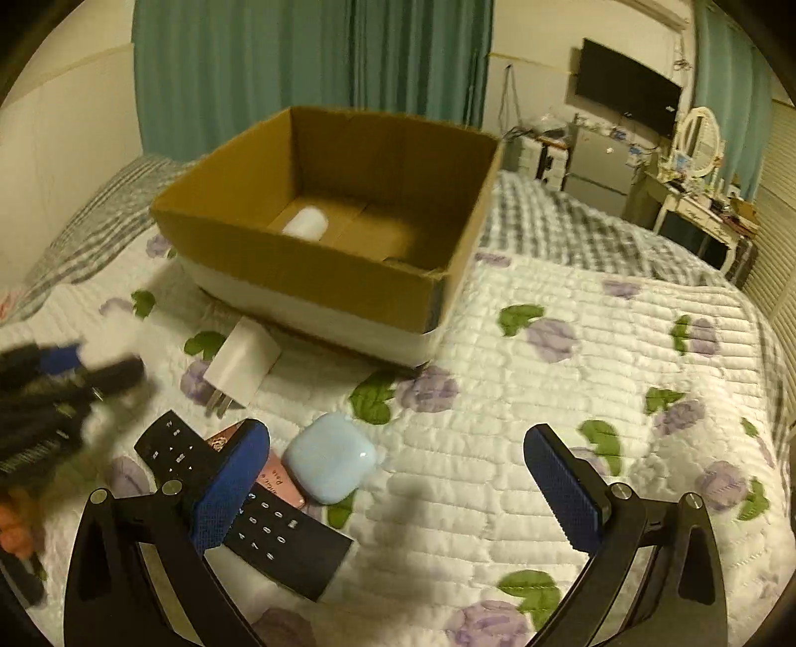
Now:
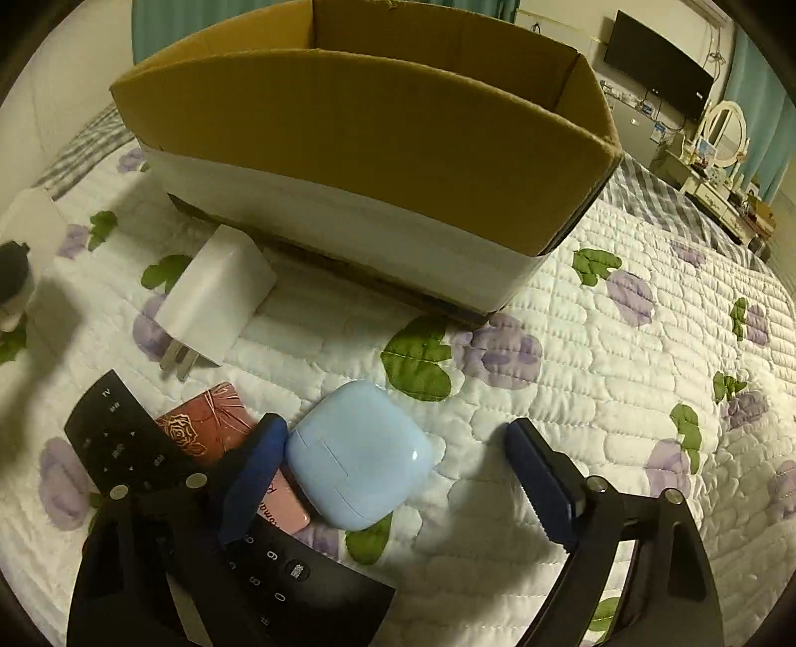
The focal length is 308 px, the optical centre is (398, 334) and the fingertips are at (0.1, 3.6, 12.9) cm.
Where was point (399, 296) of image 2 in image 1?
[361, 358]
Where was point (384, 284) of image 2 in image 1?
[349, 351]
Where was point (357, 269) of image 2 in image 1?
[329, 342]
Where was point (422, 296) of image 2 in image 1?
[373, 358]
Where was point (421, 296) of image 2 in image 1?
[373, 358]
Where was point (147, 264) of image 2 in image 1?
[186, 337]
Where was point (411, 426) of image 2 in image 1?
[363, 438]
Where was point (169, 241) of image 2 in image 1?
[201, 320]
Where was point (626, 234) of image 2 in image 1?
[554, 285]
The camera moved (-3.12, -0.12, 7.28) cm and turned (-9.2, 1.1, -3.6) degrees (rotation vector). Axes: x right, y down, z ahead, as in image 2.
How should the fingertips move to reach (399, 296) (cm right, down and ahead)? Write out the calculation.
Match in image 1: (361, 358)
Lens distortion: small
Corrected for the turn = (361, 358) rotated by (9.2, -1.1, 3.6) degrees = (355, 306)
Disparity in x = 355 - 399 = -44 px
Pixels from centre = 355 - 398 = -43 px
Depth = (focal length * move right - pixels from centre * move ahead) / disparity = (308 * (-3.12) - (-43) * 7.28) / (-44) = (-960.96 - (-313.04)) / (-44) = -647.92 / (-44) = 14.7 cm
Right of the camera = (x - centre x) * depth / focal length = (399 - 398) * 14.7 / 308 = 0.0 cm
Down from the camera = (y - centre y) * depth / focal length = (296 - 334) * 14.7 / 308 = -1.8 cm
From the fingertips = (right, down, depth) - fingertips = (0.0, -1.8, 14.7) - (0.1, 3.6, 12.9) = (-0.1, -5.4, 1.8) cm
Between the fingers? no
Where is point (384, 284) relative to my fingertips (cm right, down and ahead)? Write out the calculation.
Match in image 1: (349, 351)
Lens distortion: small
Corrected for the turn = (349, 351) rotated by (9.2, -1.1, 3.6) degrees = (343, 298)
Disparity in x = 343 - 384 = -41 px
Pixels from centre = 343 - 398 = -55 px
Depth = (focal length * move right - pixels from centre * move ahead) / disparity = (308 * (-3.12) - (-55) * 7.28) / (-41) = (-960.96 - (-400.4)) / (-41) = -560.56 / (-41) = 13.7 cm
Right of the camera = (x - centre x) * depth / focal length = (384 - 398) * 13.7 / 308 = -0.6 cm
Down from the camera = (y - centre y) * depth / focal length = (284 - 334) * 13.7 / 308 = -2.2 cm
From the fingertips = (right, down, depth) - fingertips = (-0.6, -2.2, 13.7) - (0.1, 3.6, 12.9) = (-0.7, -5.8, 0.8) cm
Between the fingers? no
